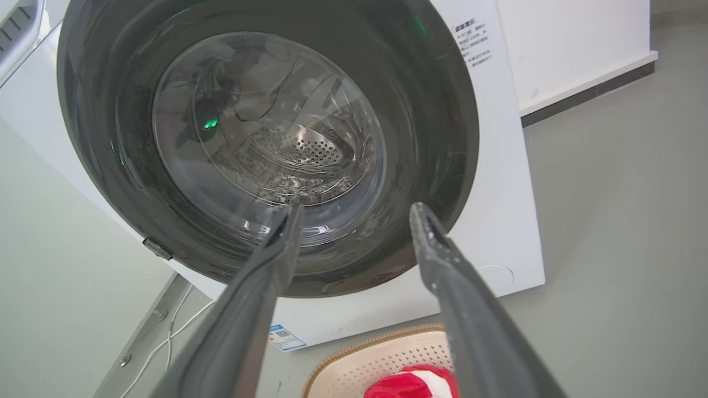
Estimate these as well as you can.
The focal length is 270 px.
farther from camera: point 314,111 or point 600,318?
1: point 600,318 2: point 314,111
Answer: 1
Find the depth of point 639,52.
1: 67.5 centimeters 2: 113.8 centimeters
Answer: 1
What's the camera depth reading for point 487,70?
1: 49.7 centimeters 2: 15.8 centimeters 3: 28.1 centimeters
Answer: 3
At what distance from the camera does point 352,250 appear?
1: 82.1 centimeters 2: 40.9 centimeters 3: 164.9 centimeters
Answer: 2
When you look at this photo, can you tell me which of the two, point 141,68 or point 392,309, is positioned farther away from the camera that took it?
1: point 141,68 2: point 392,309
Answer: 2
